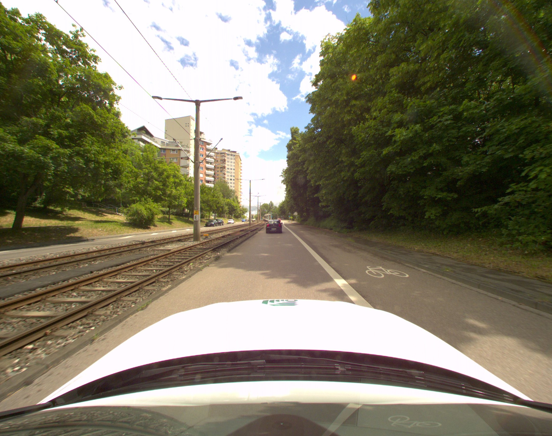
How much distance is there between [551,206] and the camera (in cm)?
618

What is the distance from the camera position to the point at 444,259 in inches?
282

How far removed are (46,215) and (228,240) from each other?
24.0 metres

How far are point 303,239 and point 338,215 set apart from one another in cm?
710

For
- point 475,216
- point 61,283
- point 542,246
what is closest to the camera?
point 61,283

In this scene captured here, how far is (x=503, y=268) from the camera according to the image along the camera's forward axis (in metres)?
5.71

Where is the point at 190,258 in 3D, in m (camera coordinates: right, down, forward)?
(-3.14, 1.48, 8.14)

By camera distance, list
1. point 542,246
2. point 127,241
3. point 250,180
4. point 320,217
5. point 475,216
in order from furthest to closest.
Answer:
point 250,180 > point 320,217 > point 127,241 > point 475,216 > point 542,246

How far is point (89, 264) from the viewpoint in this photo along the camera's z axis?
727 cm

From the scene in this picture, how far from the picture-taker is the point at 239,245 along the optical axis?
12.6 m

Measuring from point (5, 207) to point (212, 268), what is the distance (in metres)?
31.4

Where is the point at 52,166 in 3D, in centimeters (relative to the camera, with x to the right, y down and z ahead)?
(-1226, -281, 1210)

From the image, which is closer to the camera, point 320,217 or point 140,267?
point 140,267

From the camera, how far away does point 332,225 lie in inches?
914

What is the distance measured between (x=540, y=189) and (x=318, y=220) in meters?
27.9

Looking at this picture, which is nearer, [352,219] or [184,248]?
[184,248]

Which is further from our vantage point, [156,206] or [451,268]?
[156,206]

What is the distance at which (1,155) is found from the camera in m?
11.1

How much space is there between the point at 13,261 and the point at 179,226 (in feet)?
103

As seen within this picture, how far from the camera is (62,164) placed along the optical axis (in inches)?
499

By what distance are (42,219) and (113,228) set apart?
7.76 meters

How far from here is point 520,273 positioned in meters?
5.25

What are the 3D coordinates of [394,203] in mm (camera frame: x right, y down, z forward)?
(6237, -732, 11530)
